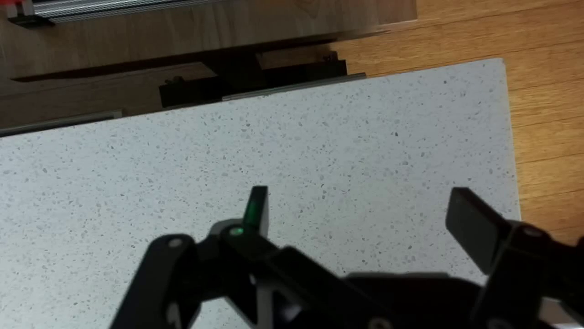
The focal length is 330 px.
- What is the distance between the camera and the surface at (264, 155)? No need to be exact. Say it as you would aloud.
- Thirty-three centimetres
- What is the distance between the camera and the surface at (83, 304)? No need to be exact. Say it as you would aloud.
- Thirty-four centimetres
- What is the distance between the camera and the surface at (453, 93)? No need to be exact. Say it as you would aloud.
- Thirty-two centimetres
